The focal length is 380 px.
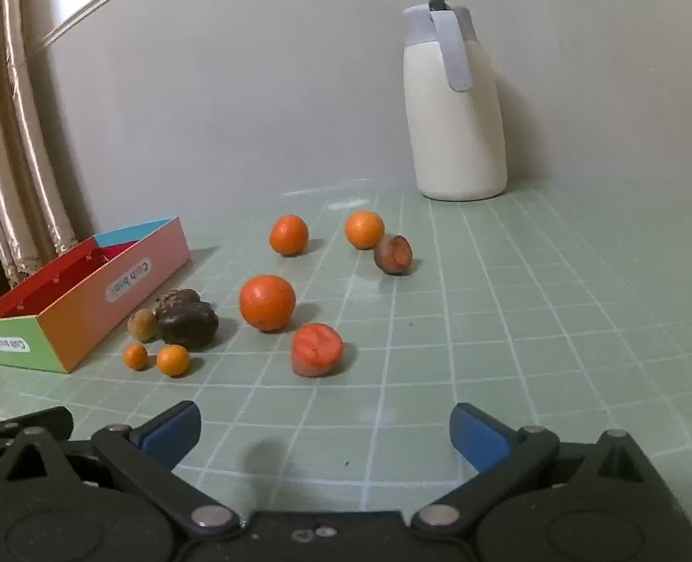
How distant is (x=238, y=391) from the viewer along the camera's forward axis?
0.206 metres

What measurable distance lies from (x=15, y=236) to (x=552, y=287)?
3.116 feet

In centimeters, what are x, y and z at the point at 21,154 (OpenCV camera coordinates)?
(-71.9, -30.9, 59.9)

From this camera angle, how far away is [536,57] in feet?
1.507

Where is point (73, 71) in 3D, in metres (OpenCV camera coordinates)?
(-0.578, -0.478, 0.587)

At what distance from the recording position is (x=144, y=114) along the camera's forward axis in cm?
61.5

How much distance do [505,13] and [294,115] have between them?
37.8cm

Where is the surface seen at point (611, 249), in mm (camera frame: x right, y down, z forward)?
(238, -33, 285)

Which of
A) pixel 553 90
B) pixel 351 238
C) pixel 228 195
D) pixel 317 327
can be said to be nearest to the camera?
pixel 317 327

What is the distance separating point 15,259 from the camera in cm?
62.7

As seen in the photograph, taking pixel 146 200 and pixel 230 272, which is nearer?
pixel 230 272

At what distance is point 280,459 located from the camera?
15.3 cm

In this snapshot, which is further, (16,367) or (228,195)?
(228,195)

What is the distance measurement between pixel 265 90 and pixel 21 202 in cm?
60.5

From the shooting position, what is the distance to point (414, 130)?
0.463 m

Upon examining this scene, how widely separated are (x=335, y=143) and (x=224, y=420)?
0.501 meters

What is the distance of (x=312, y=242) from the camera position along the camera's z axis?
0.415m

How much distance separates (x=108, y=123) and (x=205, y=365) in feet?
2.222

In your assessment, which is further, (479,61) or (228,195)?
(228,195)

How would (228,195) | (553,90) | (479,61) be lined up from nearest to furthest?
(479,61), (553,90), (228,195)

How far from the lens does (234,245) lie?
460mm

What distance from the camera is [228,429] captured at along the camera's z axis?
0.176 meters

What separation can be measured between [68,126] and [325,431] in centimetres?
88.6
